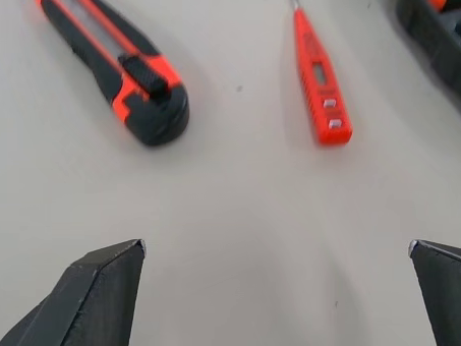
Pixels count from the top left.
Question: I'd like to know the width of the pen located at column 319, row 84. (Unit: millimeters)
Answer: 18

